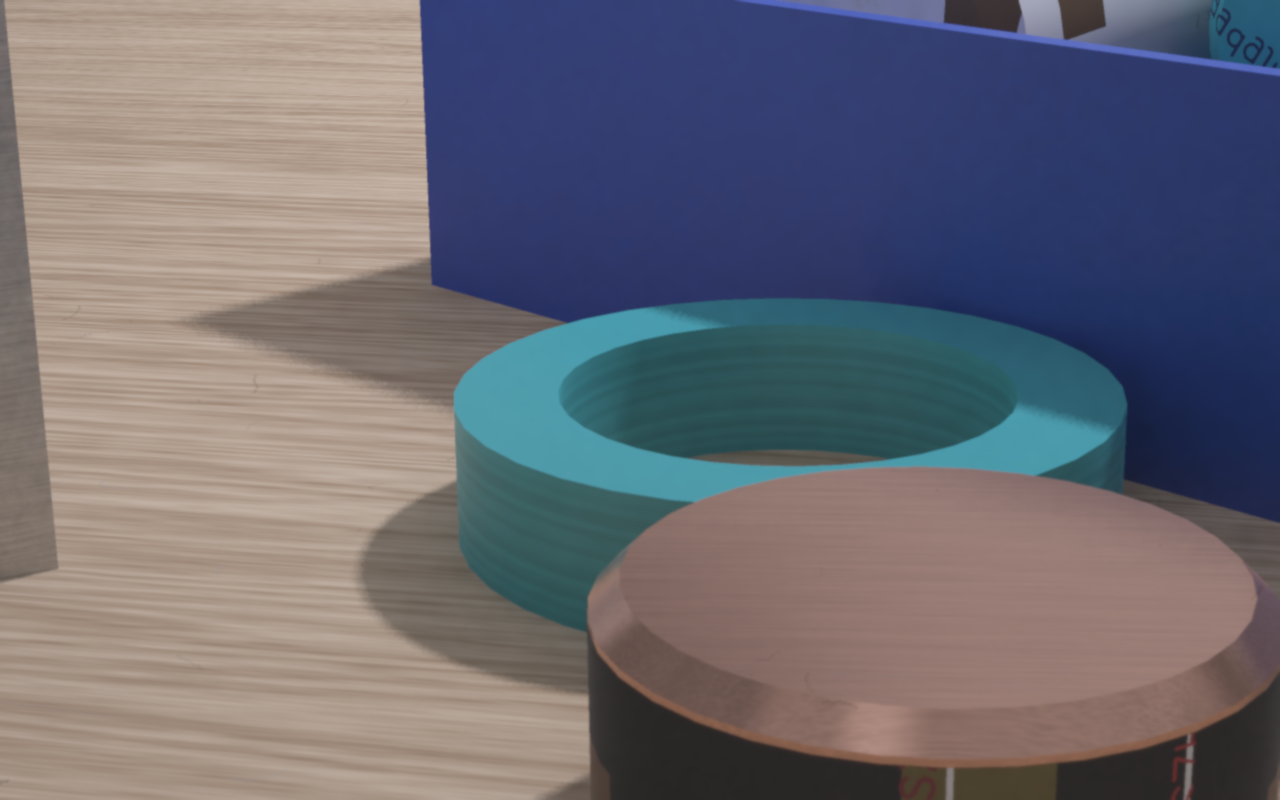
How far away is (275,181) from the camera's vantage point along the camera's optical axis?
2.172 feet

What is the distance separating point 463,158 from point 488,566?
0.175 metres

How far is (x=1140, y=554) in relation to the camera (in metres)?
0.302

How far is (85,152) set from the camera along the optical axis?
2.299 feet

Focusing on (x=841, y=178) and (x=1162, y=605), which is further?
(x=841, y=178)

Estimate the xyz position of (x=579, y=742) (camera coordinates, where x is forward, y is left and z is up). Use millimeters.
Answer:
(333, 8, -47)

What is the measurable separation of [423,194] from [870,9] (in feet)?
0.584

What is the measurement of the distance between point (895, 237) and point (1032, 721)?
0.205 metres

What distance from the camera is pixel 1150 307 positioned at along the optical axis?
417mm

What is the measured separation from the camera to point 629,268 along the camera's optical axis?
509 millimetres

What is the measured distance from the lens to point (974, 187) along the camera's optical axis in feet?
1.438

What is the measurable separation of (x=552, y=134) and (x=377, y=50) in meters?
0.352

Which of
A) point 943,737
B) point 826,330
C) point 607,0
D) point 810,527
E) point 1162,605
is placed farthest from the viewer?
point 607,0

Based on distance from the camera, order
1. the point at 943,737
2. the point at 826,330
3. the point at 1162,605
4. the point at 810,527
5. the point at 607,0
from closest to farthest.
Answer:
the point at 943,737
the point at 1162,605
the point at 810,527
the point at 826,330
the point at 607,0

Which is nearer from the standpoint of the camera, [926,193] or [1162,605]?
[1162,605]

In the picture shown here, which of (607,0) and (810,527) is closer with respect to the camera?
(810,527)

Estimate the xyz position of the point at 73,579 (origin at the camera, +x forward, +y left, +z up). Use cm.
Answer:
(39.2, 9.1, -2.9)

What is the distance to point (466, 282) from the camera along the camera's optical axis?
549mm

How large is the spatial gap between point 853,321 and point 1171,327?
5.8 centimetres

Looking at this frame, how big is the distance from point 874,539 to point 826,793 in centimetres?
5.3

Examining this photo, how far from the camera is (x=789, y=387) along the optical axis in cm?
44.3

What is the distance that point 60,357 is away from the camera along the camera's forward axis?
0.509 m

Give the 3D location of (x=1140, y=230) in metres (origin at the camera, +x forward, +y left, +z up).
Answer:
(0.415, -0.085, 0.029)
